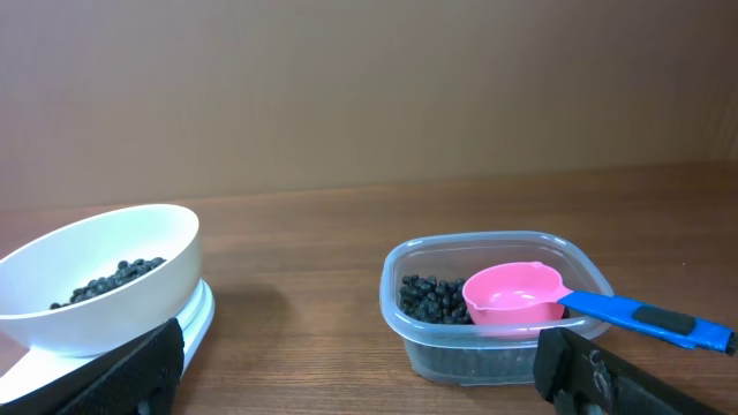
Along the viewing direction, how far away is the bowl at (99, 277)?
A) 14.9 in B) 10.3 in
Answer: A
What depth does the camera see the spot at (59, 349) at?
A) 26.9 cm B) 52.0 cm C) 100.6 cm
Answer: A
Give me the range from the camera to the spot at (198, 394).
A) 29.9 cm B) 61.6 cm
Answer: A
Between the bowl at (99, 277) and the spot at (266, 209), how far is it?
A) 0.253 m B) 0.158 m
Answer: A
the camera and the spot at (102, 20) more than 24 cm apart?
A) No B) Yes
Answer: B
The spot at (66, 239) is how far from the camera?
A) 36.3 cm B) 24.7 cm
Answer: A
